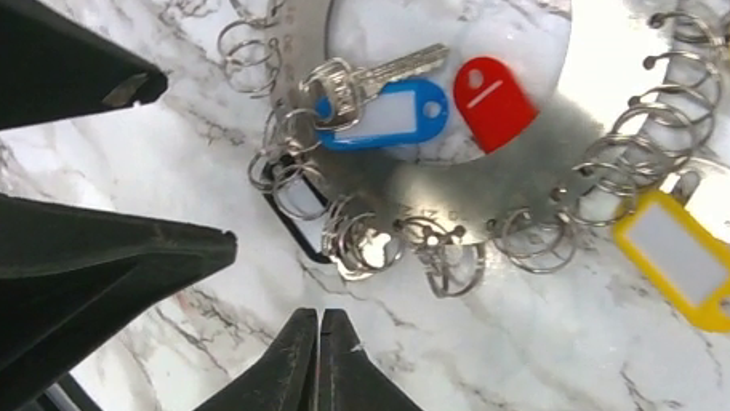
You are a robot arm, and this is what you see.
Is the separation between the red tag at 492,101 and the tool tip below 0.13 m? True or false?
True.

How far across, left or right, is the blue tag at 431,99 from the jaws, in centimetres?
Right by 3.6 cm.

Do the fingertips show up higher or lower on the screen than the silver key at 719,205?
Lower.

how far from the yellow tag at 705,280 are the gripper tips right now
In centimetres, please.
10.9 cm.

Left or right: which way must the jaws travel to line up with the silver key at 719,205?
Right.

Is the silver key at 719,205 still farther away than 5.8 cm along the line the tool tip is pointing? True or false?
False.

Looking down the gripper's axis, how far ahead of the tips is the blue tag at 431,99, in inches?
3.7 in.

